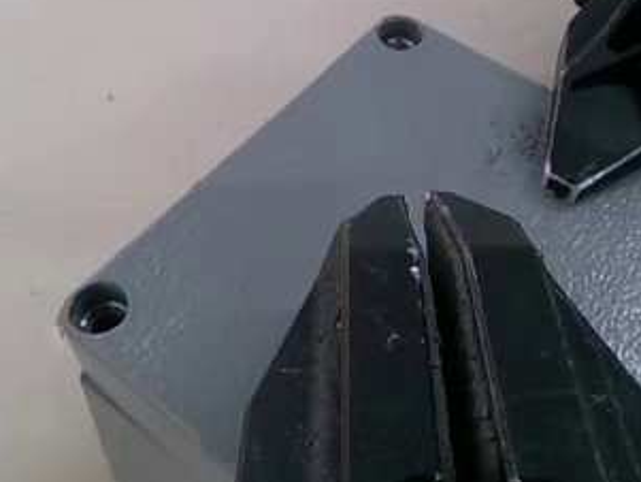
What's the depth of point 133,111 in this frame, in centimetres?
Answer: Roughly 19.7 centimetres from the viewpoint.
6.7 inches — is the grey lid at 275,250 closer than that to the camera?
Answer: yes
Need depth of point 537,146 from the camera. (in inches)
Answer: Close to 4.9 inches.
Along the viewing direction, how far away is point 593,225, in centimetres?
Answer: Looks like 11.9 centimetres.
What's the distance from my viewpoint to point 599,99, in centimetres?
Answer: 13.0 centimetres.
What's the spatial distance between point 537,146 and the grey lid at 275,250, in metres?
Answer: It comes to 0.043 metres.
